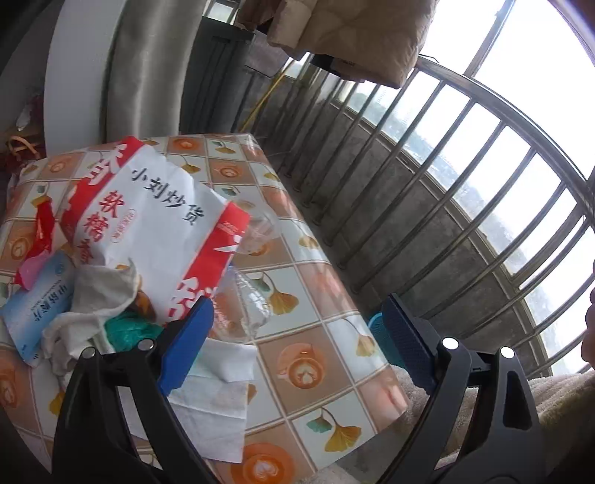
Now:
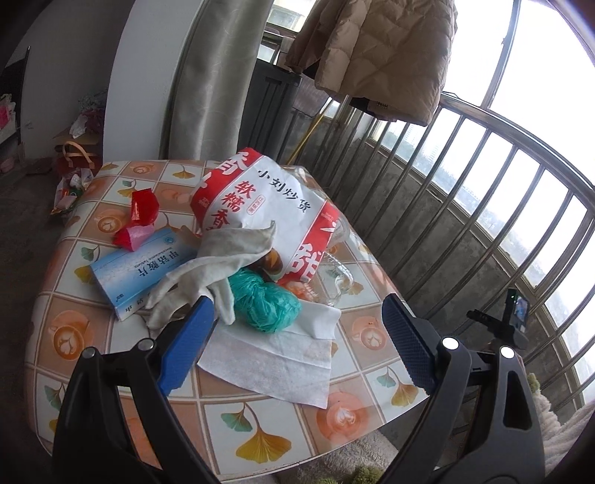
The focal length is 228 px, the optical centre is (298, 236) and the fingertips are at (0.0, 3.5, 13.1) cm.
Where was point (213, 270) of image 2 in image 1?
[75, 330]
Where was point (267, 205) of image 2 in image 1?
[139, 223]
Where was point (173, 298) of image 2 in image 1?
[61, 350]
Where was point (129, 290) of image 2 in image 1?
[29, 339]
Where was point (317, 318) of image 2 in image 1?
[226, 359]
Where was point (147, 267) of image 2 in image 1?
[40, 309]
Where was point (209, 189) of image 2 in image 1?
[72, 211]
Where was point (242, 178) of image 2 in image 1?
[110, 187]
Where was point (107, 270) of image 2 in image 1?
[12, 316]
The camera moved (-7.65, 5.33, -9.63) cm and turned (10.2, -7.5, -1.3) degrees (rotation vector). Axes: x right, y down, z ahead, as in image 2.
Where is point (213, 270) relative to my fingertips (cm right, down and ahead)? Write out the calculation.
Same point in image 1: (75, 330)
Lens distortion: too large to triangulate
Depth ≈ 20.0 cm
Right of the camera ≈ -7.9 cm
Down from the camera ≈ 3.1 cm
Offset = (right, down, depth) - fingertips = (-7.9, 3.1, 20.0) - (0.0, 3.5, 13.1) = (-7.9, -0.4, 6.9) cm
Is that point where the fingertips would close? no
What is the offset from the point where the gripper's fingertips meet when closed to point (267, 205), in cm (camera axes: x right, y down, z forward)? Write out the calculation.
Same point in image 1: (139, 223)
Lens distortion: too large to triangulate
Depth ≈ 27.0 cm
Right of the camera = (x - centre x) * depth / focal length = (267 - 298) * 27.0 / 228 = -3.7 cm
Down from the camera = (y - centre y) * depth / focal length = (205 - 236) * 27.0 / 228 = -3.7 cm
Offset = (right, down, depth) - fingertips = (-3.7, -3.7, 27.0) - (0.0, 3.5, 13.1) = (-3.7, -7.2, 13.9) cm
Is that point where the fingertips would close? no
